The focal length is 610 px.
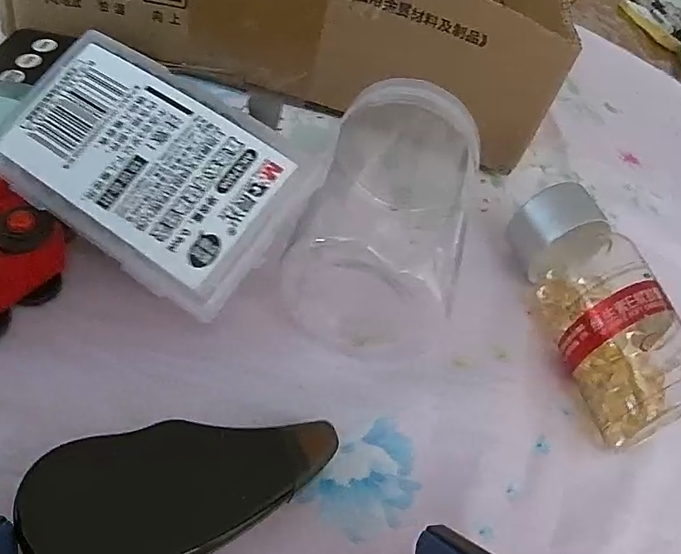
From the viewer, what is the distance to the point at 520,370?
0.212 m

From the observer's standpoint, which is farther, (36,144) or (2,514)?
(36,144)

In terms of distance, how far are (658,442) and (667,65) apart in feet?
1.450

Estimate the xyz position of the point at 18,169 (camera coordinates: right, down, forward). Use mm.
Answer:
(-90, -34, 159)

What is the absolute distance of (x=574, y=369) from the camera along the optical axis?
205mm

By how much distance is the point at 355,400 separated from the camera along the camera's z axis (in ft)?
0.604

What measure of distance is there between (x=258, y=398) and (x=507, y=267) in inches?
4.74

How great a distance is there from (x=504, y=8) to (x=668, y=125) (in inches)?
10.21

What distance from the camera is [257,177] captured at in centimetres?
16.4

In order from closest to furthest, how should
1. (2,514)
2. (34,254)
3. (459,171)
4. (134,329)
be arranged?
(2,514) < (34,254) < (134,329) < (459,171)

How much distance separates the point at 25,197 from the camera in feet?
0.527

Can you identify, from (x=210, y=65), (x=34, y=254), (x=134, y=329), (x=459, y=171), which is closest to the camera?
(x=34, y=254)

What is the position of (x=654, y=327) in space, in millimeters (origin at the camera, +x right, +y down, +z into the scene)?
(106, 12, 188)

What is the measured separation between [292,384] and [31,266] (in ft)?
0.275

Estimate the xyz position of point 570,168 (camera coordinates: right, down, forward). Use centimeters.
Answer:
(12.1, -6.0, 30.6)

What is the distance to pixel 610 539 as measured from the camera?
0.181m

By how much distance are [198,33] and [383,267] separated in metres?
0.147

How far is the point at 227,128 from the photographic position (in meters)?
0.167

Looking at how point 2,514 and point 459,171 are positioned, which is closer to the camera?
point 2,514

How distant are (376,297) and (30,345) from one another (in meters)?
0.101

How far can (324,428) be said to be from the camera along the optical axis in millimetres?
167

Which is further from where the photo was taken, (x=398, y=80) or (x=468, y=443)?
(x=398, y=80)

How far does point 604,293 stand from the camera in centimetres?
19.6
